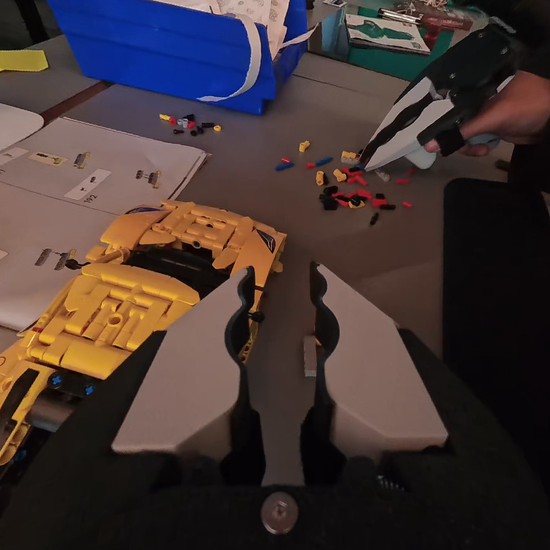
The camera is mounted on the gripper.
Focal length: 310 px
How far would I have to move to get from the spot at (315, 135) to the spot at (94, 357) in a straight line in cm? Round it. Format: JSON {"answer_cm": 39}
How far would I have to move to get from the spot at (284, 42) to the spot at (332, 116) in a straight line in cm? Round it. Format: JSON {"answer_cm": 14}
How far would I have to move to get from the spot at (201, 331) to the spot at (445, 213) in a straight line in cm? Round it. Format: JSON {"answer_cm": 33}
How much more remote from the camera is the spot at (284, 42) than the spot at (445, 213) in cm? Round it. Format: JSON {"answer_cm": 16}
please estimate depth for the spot at (332, 116)
[cm] Round it. Format: JSON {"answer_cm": 47}
am i right that the spot at (0, 0) is further from camera than the spot at (201, 331)
Format: JSON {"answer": true}
depth of the spot at (315, 135)
[cm] Round it. Format: JSON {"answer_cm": 43}
How far off is the spot at (94, 357) from whoever took this picture in cm? Round it. Format: JSON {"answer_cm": 14}
